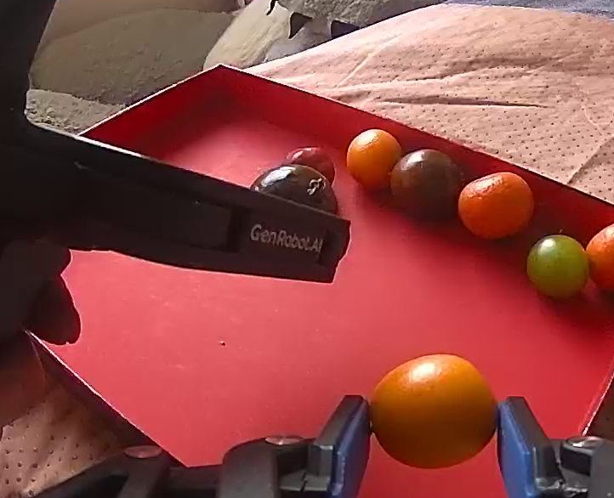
Input: If you stretched a string from pixel [588, 110] straight to pixel [184, 214], how long would it be? No need to be exact. Tell me briefly.
Output: Pixel [184, 214] lies at a distance from pixel [588, 110] of about 39 cm.
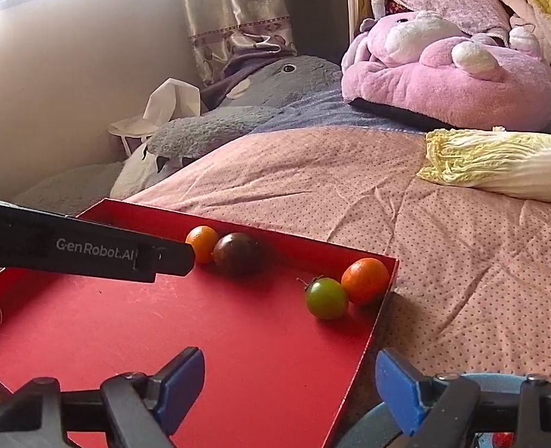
Input: If you stretched a string from pixel [269, 114] straight to pixel [134, 132], how long would it be? No need to be exact. Tell me briefly.
Output: Pixel [134, 132] lies at a distance from pixel [269, 114] of about 53 cm.
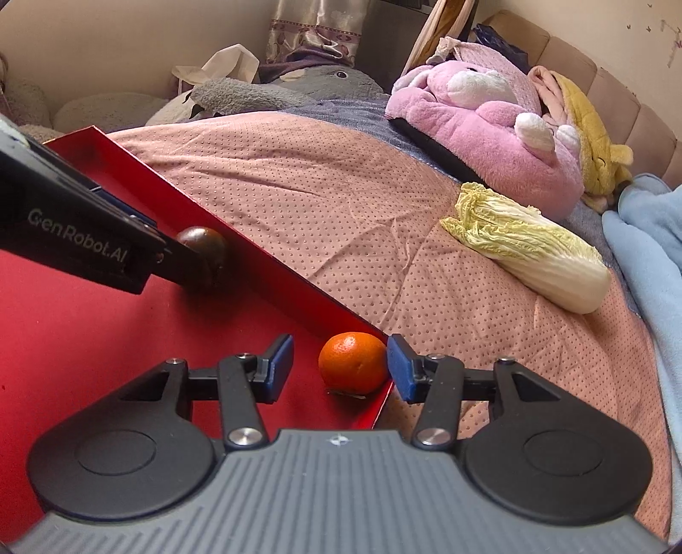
Input: If you stretched a string from pixel [152, 355] straight to pixel [419, 364], how long would it be? No need to be exact. Tell me briefly.
Output: Pixel [419, 364] lies at a distance from pixel [152, 355] of about 13 cm.
